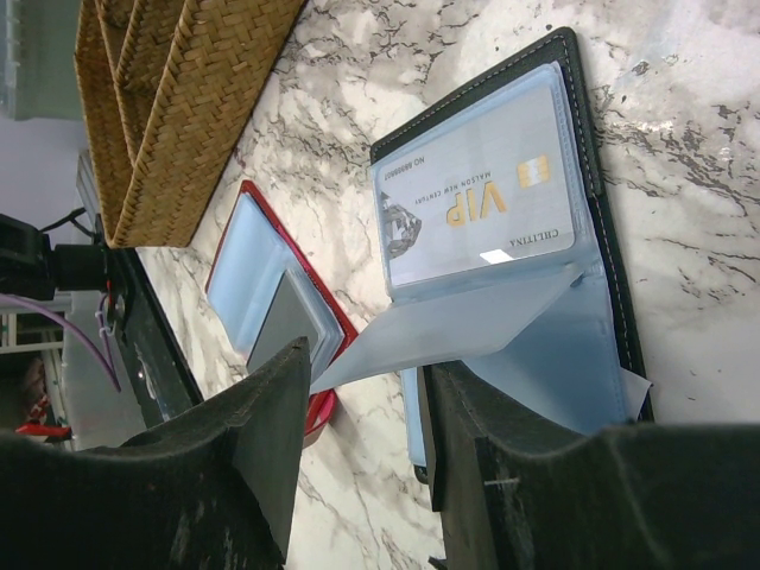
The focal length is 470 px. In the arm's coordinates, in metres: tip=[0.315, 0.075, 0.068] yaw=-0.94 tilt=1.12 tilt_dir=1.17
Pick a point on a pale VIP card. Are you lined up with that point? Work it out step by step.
Pale VIP card: at (476, 198)
Where the gripper would land, going straight down: (372, 348)
Offset right in the picture ~ 0.012 m
Offset up in the picture ~ 0.052 m
Picture right, in the arm's axes = (cos(yaw), sin(yaw)) = (cos(-0.94), sin(-0.94)) = (0.590, -0.808)
Picture up, in the arm's axes = (-sin(yaw), cos(yaw)) = (0.808, 0.590)
Move = offset right * picture right + offset up * picture up = 0.012 * (0.590, -0.808) + 0.052 * (0.808, 0.590) = (0.049, 0.021) m
New position = tip + move = (0.315, 0.075) + (0.049, 0.021) = (0.364, 0.096) m
Distance to move = sqrt(0.049**2 + 0.021**2) = 0.053 m
Lined up (within 0.02 m)? 0.053 >= 0.02, so no
